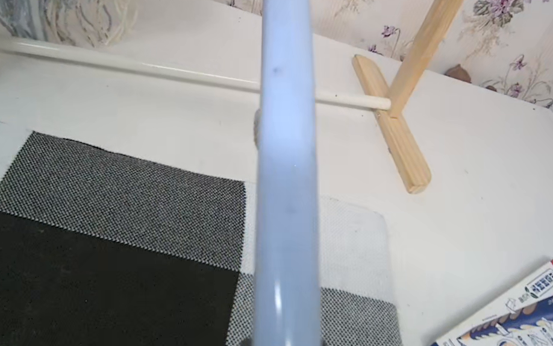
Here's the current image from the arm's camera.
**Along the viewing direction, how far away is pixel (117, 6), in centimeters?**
39.7 centimeters

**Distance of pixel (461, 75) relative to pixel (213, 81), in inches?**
16.7 inches

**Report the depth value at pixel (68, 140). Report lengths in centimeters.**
32.8 centimeters

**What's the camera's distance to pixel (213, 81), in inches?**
17.0 inches

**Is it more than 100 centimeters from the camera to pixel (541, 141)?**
nope

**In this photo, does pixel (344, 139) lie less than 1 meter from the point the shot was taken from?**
yep

